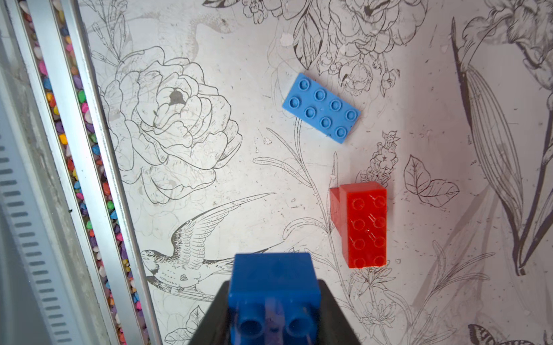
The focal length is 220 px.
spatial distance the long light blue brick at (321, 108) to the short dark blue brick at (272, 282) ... 15.2 centimetres
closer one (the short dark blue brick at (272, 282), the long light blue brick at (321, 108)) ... the short dark blue brick
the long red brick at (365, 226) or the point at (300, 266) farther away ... the long red brick at (365, 226)
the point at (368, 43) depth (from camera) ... 20.3 centimetres
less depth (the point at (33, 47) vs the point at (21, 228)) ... the point at (33, 47)
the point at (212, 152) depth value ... 22.5 centimetres
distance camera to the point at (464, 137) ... 22.5 centimetres
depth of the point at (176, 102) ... 21.3 centimetres
